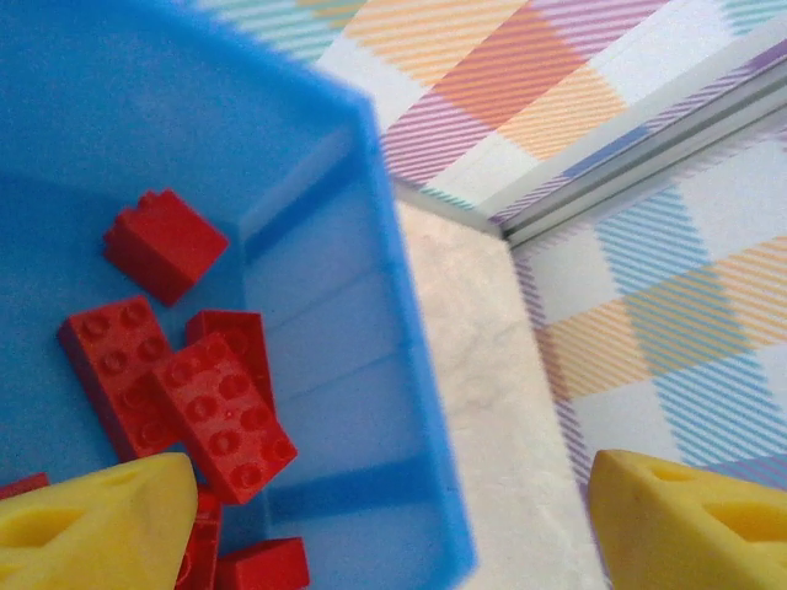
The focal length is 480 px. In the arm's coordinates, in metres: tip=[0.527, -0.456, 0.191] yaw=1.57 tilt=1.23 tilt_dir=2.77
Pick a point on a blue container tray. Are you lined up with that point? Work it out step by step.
Blue container tray: pixel (129, 97)
Where the gripper would land, going straight down: (103, 557)
Error right in the picture: about -0.063 m, ignoring height (the point only appears right of the landing spot because of the viewpoint)
Error up in the picture: about 0.141 m
Picture right, in the arm's axes = (cos(yaw), sin(yaw)) = (cos(1.57), sin(1.57)) = (0.001, 1.000)
Picture up, in the arm's axes = (-sin(yaw), cos(yaw)) = (-1.000, 0.001)
Move = error right * picture right + error up * picture up = -0.063 * (0.001, 1.000) + 0.141 * (-1.000, 0.001) = (-0.141, -0.063) m
Target = tip + move = (0.527, -0.456) + (-0.141, -0.063) = (0.386, -0.519) m
Distance to move = sqrt((-0.141)^2 + (-0.063)^2) = 0.154 m
Lined up (within 0.02 m)? 0.154 >= 0.02, so no
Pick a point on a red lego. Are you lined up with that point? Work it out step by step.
Red lego: pixel (162, 245)
Where the gripper would land, going straight down: (103, 557)
Error right in the picture: about -0.025 m, ignoring height (the point only appears right of the landing spot because of the viewpoint)
Error up in the picture: about 0.118 m
Picture right, in the arm's axes = (cos(yaw), sin(yaw)) = (cos(1.57), sin(1.57)) = (0.001, 1.000)
Picture up, in the arm's axes = (-sin(yaw), cos(yaw)) = (-1.000, 0.001)
Move = error right * picture right + error up * picture up = -0.025 * (0.001, 1.000) + 0.118 * (-1.000, 0.001) = (-0.118, -0.025) m
Target = tip + move = (0.527, -0.456) + (-0.118, -0.025) = (0.409, -0.481) m
Distance to move = sqrt((-0.118)^2 + (-0.025)^2) = 0.121 m
Lined up (within 0.02 m)? 0.121 >= 0.02, so no
